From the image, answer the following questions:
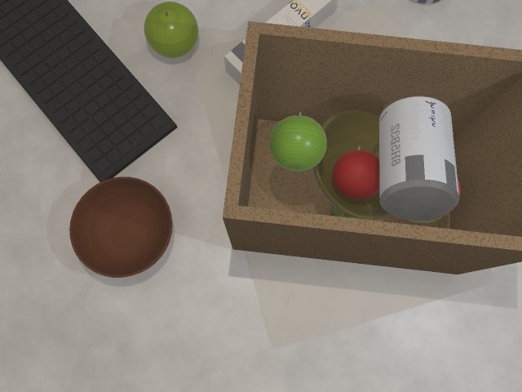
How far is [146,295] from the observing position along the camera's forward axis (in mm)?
640

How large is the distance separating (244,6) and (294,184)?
289mm

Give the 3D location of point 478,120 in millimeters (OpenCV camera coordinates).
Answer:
(269, -93, 608)

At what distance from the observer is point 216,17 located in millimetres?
738

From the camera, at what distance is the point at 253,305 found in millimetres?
639

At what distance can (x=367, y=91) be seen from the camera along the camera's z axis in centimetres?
57.7

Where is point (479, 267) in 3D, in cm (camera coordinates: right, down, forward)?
(25.2, 8.2, 56.4)

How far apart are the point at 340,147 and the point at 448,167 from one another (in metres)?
0.18

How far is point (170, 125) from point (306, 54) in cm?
24.7

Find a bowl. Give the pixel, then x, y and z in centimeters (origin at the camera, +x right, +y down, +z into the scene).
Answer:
(121, 227), at (-18.7, 4.2, 65.7)

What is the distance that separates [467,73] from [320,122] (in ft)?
0.72

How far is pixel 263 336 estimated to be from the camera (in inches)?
24.80

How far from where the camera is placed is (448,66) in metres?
0.51

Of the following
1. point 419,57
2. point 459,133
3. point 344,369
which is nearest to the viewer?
point 419,57

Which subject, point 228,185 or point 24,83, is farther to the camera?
point 24,83

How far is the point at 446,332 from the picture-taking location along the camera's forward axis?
63.4 cm

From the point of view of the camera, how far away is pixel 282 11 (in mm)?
690
